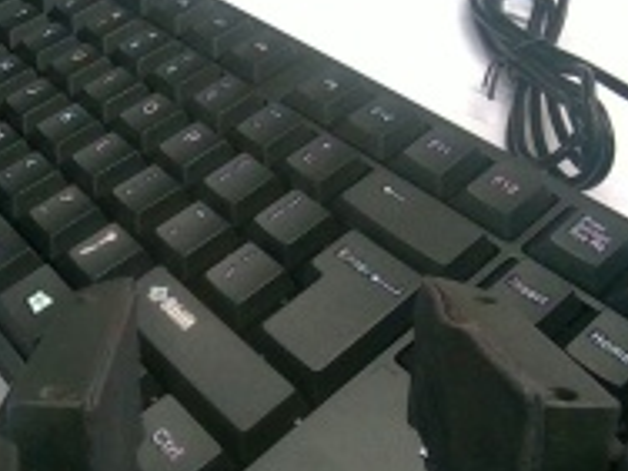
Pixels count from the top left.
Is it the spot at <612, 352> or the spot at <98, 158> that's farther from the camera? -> the spot at <98, 158>
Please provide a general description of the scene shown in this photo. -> A black computer keyboard with pale lettering lies diagonally across a white surface, and a bundled black cable rests near the upper right corner. Two dark gripper fingers extend into the view from the bottom edge, in front of the keys.
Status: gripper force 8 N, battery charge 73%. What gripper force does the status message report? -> 8 N.
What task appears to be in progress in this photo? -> Possibly pressing keys on or handling a keyboard.
